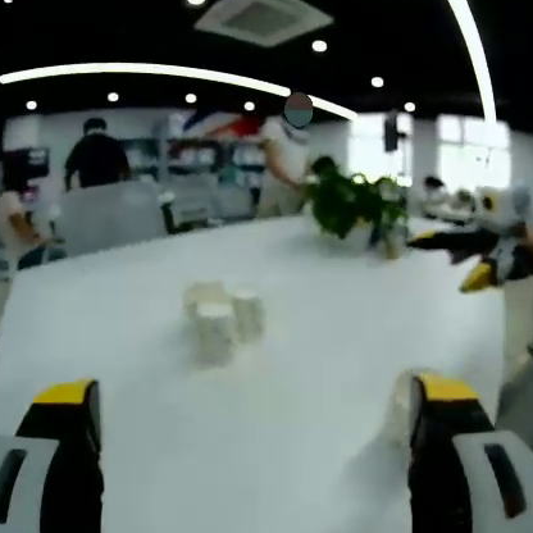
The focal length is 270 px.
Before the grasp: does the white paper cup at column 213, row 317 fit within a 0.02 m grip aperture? Nope.
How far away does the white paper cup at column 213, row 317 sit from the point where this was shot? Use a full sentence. Seen from the camera, the white paper cup at column 213, row 317 lies at a depth of 36.1 cm.
